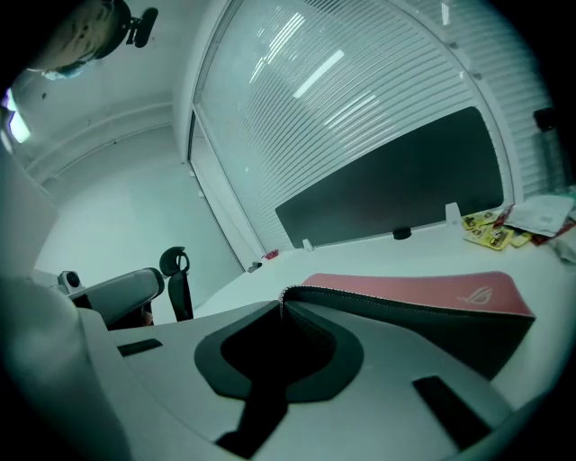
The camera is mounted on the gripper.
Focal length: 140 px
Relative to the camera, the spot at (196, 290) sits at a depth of 1.354 metres.
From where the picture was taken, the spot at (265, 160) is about 0.622 metres away.
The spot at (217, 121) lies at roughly 0.740 metres from the camera.
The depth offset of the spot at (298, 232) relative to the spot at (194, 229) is -0.858 metres.
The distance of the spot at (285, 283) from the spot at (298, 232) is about 0.268 metres.
